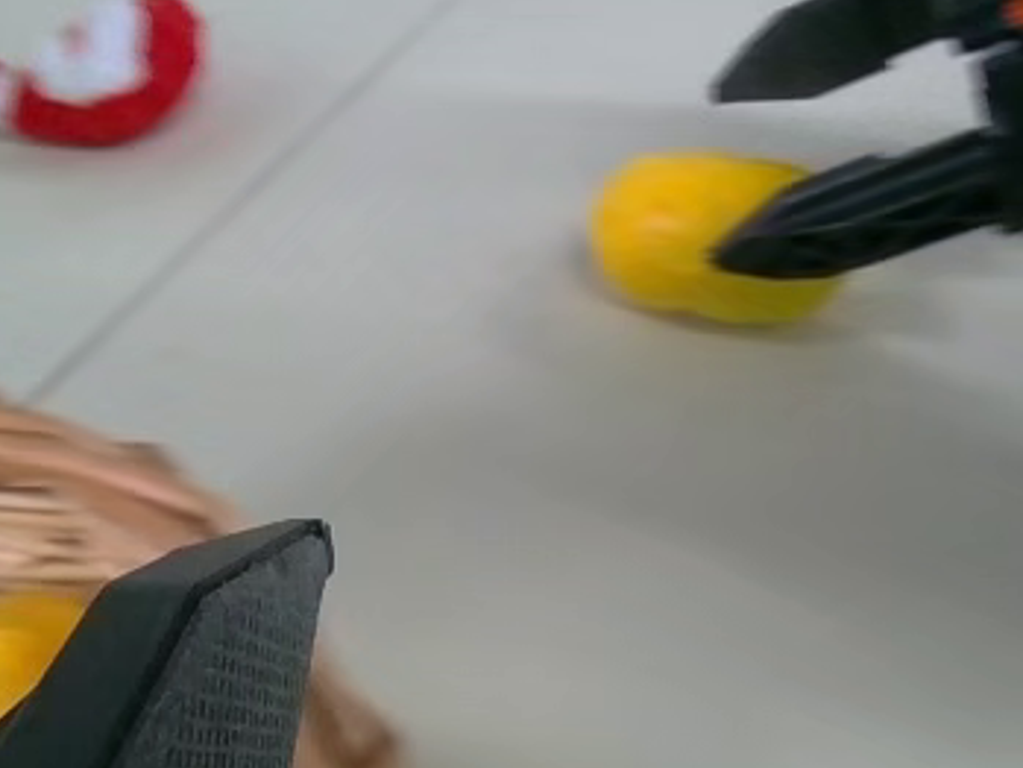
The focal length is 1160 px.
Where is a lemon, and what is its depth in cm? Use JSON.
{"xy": [666, 209], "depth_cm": 32.0}
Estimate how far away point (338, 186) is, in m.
0.393
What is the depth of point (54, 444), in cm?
17.3
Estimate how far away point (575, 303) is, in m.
0.346
